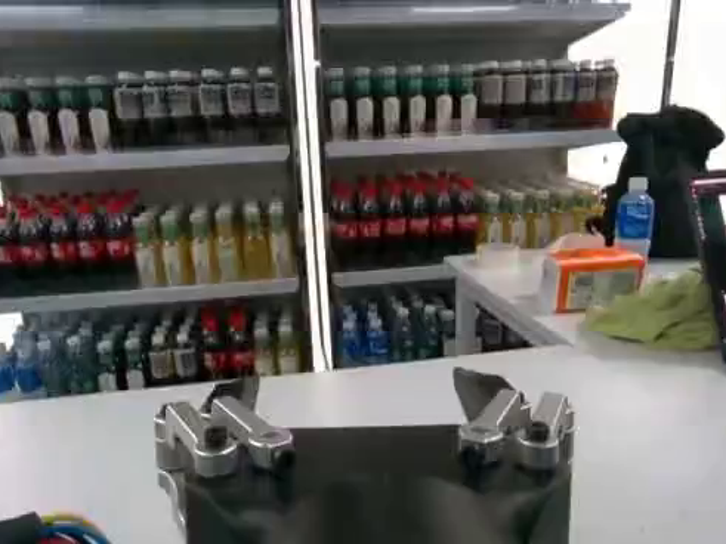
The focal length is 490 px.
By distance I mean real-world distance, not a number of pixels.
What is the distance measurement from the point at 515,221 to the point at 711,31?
1455 mm

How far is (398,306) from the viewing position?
147.9cm

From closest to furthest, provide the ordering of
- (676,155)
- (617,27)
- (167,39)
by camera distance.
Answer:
1. (676,155)
2. (167,39)
3. (617,27)

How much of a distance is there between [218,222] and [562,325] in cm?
91.7

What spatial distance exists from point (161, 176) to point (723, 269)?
59.26 inches

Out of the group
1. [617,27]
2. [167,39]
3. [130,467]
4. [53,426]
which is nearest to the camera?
[130,467]

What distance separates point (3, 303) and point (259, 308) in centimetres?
68.5

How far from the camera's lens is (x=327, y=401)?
564 millimetres

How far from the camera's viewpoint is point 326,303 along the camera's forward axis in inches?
50.20

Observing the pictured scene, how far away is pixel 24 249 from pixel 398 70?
1.10 meters

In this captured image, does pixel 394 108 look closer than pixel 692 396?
No

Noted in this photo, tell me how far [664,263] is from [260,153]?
100.7 centimetres

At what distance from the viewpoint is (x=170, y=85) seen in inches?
50.00

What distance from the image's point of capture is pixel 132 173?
5.130ft

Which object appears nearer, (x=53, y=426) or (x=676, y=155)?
(x=53, y=426)

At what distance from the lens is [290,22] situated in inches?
45.80

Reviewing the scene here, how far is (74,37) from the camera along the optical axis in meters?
1.31

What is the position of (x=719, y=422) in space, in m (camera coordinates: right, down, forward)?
(0.363, 0.153, 0.501)

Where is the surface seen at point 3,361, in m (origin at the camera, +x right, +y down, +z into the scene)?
(-0.988, 0.245, 1.299)

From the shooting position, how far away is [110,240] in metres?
1.28

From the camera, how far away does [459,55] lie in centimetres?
165.3

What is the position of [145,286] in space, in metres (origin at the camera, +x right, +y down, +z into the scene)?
(-0.591, 0.038, 1.310)

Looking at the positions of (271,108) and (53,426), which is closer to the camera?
(53,426)
